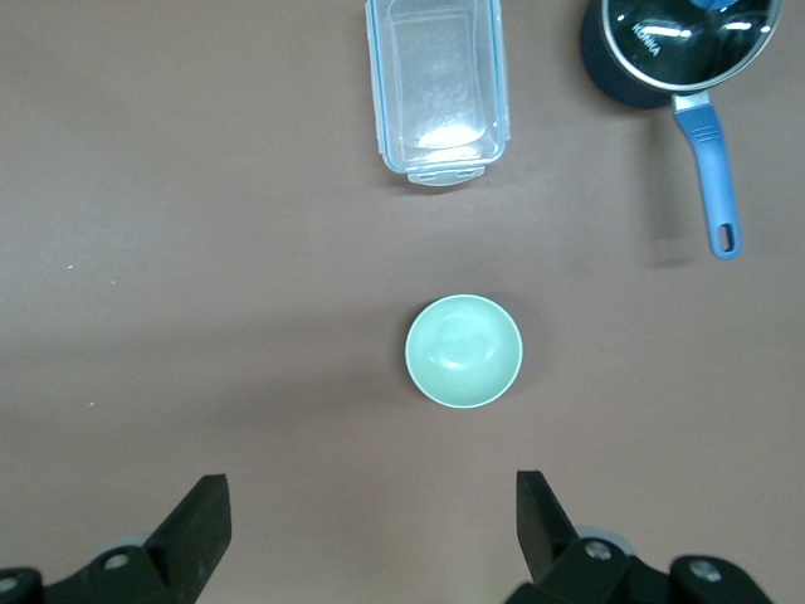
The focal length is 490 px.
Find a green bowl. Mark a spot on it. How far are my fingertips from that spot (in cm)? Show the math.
Where the fingertips would meet: pixel (373, 481), depth: about 16.4 cm
Green bowl: pixel (466, 342), depth: about 60.5 cm
Forward = object depth - fingertip depth = 60.5 - 16.4 = 44.1 cm
Right of the fingertips: about 8.6 cm
Down from the fingertips: about -1.2 cm
Total distance = sqrt(forward^2 + right^2 + down^2) = sqrt(44.1^2 + 8.6^2 + (-1.2)^2) = 44.9 cm
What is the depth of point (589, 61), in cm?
54.5
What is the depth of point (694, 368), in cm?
60.3
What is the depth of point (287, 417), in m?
0.634
